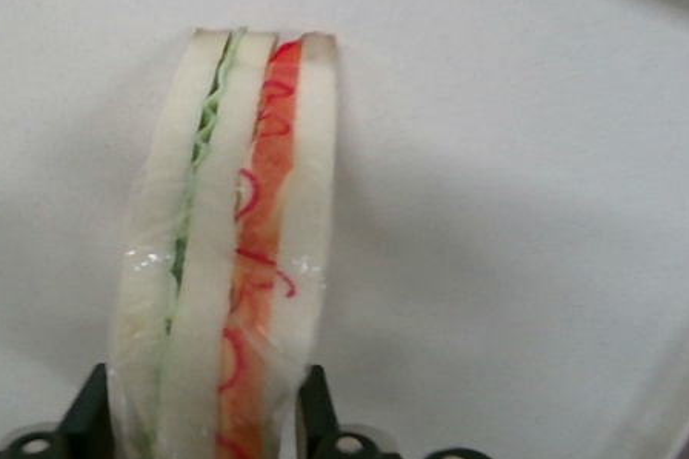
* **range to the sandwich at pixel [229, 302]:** 139 millimetres
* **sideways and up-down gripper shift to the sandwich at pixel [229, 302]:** 6 millimetres right, 32 millimetres up
